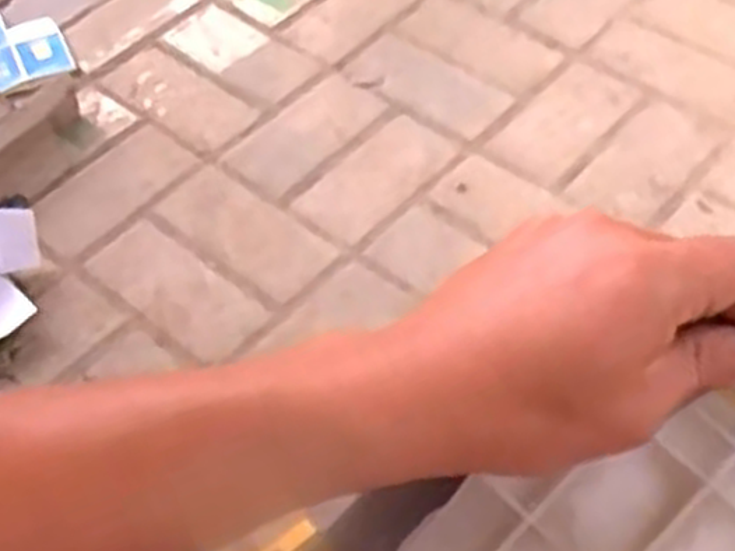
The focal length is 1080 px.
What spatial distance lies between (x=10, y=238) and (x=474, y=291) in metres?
0.766

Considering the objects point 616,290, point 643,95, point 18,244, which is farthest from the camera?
point 643,95

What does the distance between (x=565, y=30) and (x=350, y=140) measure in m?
0.304

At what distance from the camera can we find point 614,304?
12.39 inches

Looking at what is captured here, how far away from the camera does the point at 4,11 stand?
127.5 cm

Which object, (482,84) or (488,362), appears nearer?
(488,362)

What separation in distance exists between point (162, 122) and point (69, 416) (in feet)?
2.912

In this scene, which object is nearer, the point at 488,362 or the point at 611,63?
the point at 488,362

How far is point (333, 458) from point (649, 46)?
3.396 feet

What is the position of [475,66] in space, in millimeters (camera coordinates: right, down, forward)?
(120, -236, 1235)

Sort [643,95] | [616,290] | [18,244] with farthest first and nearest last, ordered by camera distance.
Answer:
1. [643,95]
2. [18,244]
3. [616,290]

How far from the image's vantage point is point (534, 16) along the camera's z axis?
4.217 feet

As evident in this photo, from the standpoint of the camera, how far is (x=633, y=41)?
4.130 ft

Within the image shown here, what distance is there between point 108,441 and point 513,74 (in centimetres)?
98.8

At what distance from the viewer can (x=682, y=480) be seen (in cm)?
37.2

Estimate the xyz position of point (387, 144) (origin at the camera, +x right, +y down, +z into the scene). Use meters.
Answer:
(0.020, -0.140, 1.164)

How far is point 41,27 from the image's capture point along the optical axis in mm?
1255

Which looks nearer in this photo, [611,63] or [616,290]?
[616,290]

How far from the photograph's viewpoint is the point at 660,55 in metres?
1.241

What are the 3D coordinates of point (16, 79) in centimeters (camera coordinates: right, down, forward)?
(-39.3, -22.0, 117.1)

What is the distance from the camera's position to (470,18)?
50.44 inches

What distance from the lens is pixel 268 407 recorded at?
316mm

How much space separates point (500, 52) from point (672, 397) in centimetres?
96.0
